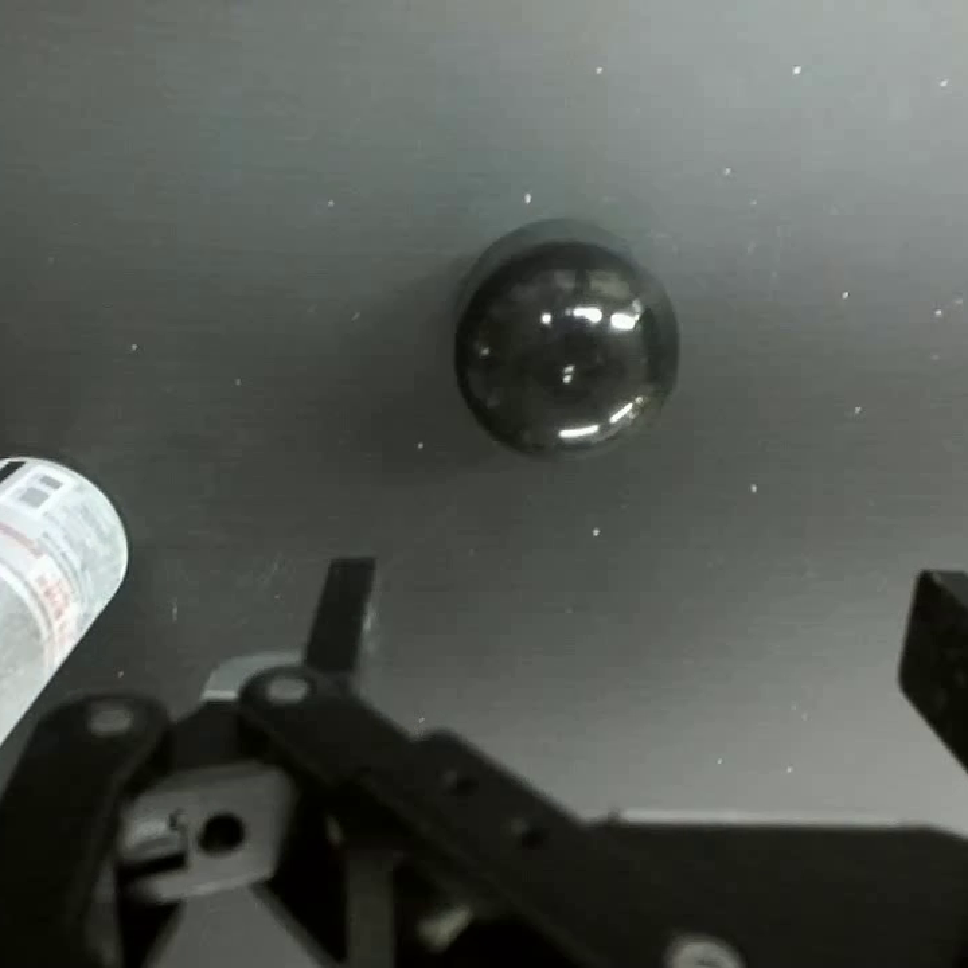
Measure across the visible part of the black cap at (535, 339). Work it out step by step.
Real size ~ 5.1 cm
Edges: (455, 339), (678, 339)
Apparent size = 678 - 455 = 223 px
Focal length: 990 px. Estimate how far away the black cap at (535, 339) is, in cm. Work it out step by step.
Depth = focal length * real size / apparent size = 990 * 5.1 / 223 = 22.6 cm
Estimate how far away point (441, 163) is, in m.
0.250
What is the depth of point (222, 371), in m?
0.272
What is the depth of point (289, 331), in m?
0.267
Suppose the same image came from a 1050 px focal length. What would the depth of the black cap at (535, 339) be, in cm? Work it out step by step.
Depth = focal length * real size / apparent size = 1050 * 5.1 / 223 = 24.0 cm
